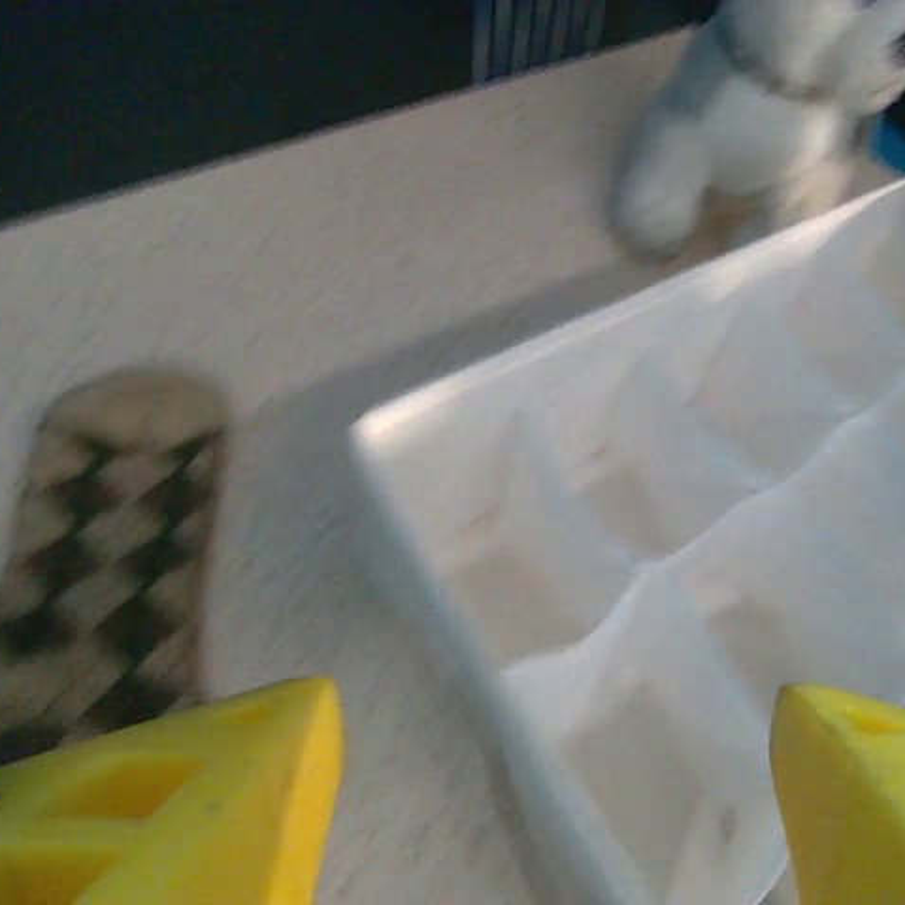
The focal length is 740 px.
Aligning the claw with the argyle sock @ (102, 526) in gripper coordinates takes 192 millimeters to the left and 96 millimeters down.
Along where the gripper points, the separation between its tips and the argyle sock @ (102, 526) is 189 millimeters.
